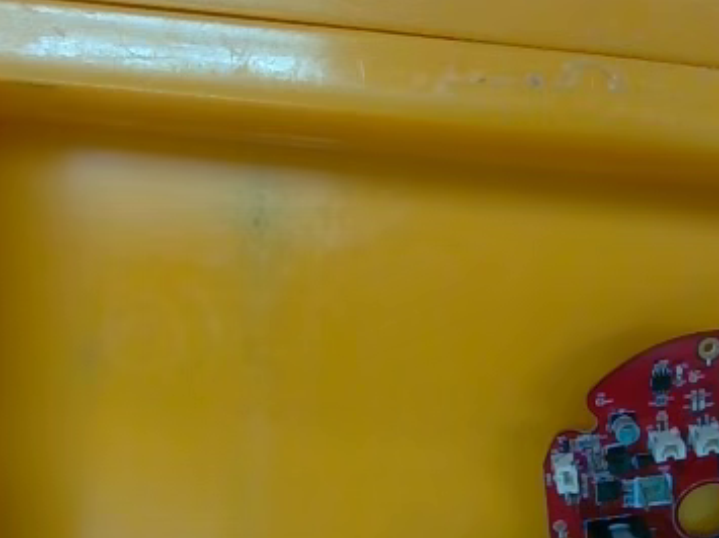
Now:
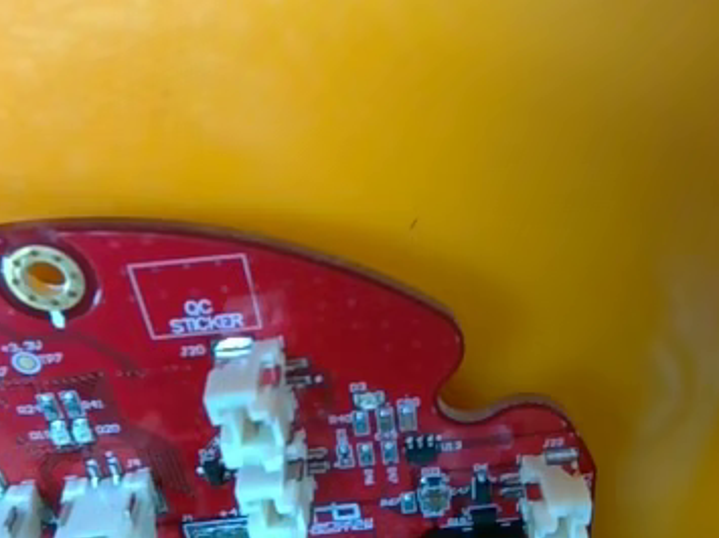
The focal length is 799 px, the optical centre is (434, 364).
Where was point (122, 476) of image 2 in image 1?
[709, 424]
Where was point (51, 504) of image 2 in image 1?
[683, 435]
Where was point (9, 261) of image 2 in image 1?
[702, 343]
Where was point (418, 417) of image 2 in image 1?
out of view
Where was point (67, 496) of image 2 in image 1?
[692, 430]
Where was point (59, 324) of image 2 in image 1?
[708, 364]
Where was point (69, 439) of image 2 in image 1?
[696, 408]
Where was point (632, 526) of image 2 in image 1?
out of view
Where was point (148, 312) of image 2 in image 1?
out of view
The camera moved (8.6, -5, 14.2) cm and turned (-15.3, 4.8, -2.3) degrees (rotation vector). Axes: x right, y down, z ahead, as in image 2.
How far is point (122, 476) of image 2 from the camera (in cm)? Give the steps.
Match in image 1: (709, 424)
Lens distortion: small
Without the rotation = (709, 424) rotated by (15.3, -4.8, 2.3) degrees = (641, 219)
Disparity in x = 641 - 122 = 519 px
Pixels from centre = 641 - 434 = 207 px
Depth = (focal length * move right - pixels from centre * move ahead) / disparity = (799 * 8.6 - 207 * 14.2) / 519 = (6871.4 - 2939.4) / 519 = 3932 / 519 = 7.6 cm
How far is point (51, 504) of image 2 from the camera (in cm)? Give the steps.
Match in image 1: (683, 435)
Lens distortion: small
Without the rotation = (683, 435) rotated by (15.3, -4.8, 2.3) degrees = (614, 229)
Disparity in x = 614 - 51 = 563 px
Pixels from centre = 614 - 434 = 180 px
Depth = (focal length * move right - pixels from centre * move ahead) / disparity = (799 * 8.6 - 180 * 14.2) / 563 = (6871.4 - 2556) / 563 = 4315.4 / 563 = 7.7 cm
